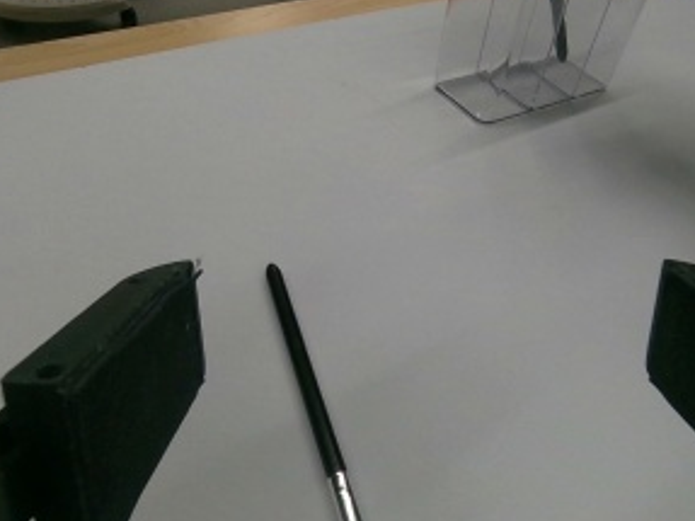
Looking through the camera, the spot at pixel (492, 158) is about 12.6 inches away.
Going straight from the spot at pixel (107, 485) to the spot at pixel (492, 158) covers 11.5 inches.
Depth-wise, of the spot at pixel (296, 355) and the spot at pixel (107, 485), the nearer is the spot at pixel (107, 485).
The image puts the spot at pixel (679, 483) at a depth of 7.3 inches.
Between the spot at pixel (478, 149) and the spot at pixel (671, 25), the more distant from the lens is the spot at pixel (671, 25).
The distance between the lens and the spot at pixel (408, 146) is 12.7 inches.
